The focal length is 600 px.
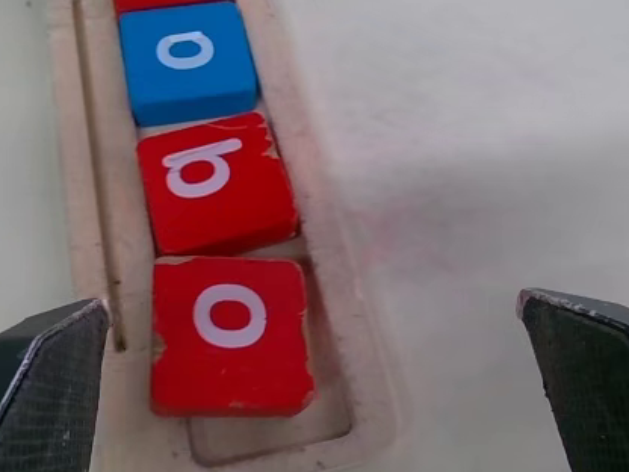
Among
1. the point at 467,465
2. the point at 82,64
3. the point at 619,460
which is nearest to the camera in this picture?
the point at 619,460

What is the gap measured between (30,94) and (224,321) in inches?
3.45

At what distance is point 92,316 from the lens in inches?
3.55

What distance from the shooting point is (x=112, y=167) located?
0.470ft

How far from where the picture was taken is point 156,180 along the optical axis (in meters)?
0.13

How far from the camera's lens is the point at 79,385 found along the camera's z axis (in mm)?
80

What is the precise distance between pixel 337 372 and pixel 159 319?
3.9 cm

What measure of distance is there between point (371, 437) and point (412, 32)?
112mm

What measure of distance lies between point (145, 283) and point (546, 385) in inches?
3.21

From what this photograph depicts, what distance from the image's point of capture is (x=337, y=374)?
125mm

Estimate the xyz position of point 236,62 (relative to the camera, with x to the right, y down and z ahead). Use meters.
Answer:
(-0.020, -0.044, 0.154)

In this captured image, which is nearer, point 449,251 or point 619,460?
point 619,460

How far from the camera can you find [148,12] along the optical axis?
158 millimetres

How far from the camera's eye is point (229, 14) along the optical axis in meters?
0.16

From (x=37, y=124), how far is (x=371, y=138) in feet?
0.28

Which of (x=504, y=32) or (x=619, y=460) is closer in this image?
(x=619, y=460)

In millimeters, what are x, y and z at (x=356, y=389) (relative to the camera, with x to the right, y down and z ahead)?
(8, 31, 121)

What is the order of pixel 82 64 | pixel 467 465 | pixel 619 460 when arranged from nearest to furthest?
pixel 619 460 < pixel 467 465 < pixel 82 64

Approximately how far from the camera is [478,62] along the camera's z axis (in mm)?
169

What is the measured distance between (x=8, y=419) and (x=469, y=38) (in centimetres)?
15.4

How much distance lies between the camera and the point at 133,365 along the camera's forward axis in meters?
0.12

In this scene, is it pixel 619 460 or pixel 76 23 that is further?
pixel 76 23

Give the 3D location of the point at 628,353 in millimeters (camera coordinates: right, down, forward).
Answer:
(38, 14, 75)
